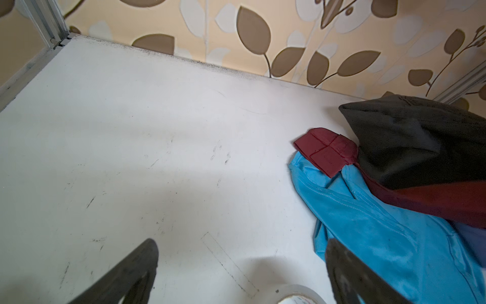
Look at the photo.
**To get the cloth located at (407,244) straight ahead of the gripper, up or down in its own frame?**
Down

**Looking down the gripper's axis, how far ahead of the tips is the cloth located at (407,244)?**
Roughly 12.0cm

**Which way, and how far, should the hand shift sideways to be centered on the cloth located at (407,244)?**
Right by 27.5cm

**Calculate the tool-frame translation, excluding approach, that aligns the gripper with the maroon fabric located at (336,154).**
Right by 21.1cm, down by 8.5cm

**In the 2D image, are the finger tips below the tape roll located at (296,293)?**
No

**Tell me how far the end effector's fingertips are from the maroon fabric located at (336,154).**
Roughly 35.0cm

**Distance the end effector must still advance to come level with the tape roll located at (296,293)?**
Roughly 3.7cm

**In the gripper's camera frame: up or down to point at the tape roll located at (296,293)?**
Down

